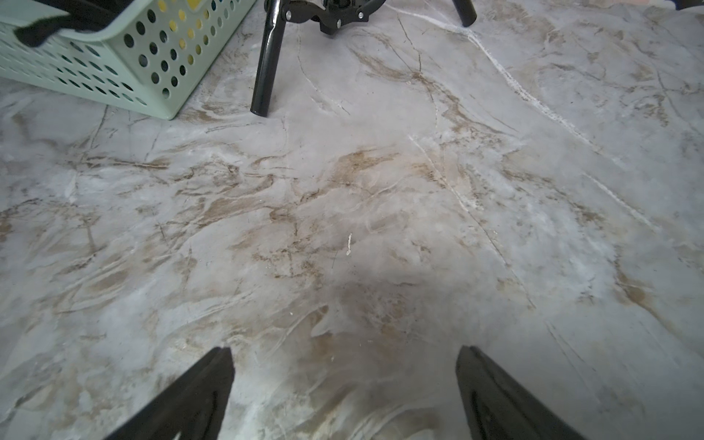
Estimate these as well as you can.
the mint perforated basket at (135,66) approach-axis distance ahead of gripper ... 15.8 cm
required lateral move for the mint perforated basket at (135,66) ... left
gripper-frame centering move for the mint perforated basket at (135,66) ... left 16.7 cm, up 10.1 cm
